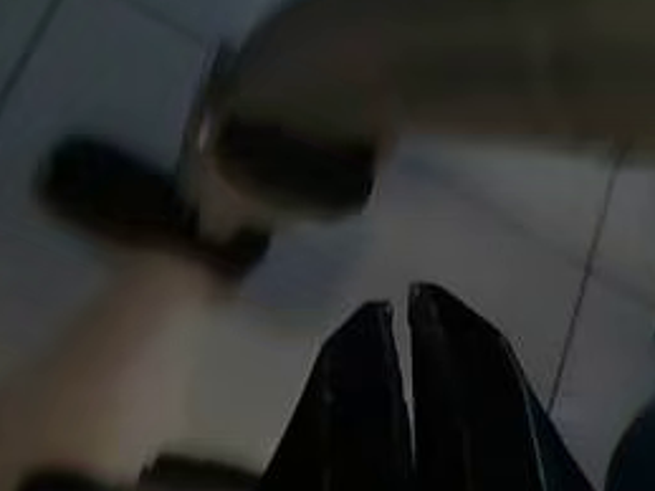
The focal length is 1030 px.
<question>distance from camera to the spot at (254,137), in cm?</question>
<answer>approx. 52.5 cm</answer>
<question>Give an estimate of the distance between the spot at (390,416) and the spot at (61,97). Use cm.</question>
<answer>approx. 77.6 cm</answer>
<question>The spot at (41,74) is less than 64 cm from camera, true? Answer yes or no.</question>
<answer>no</answer>
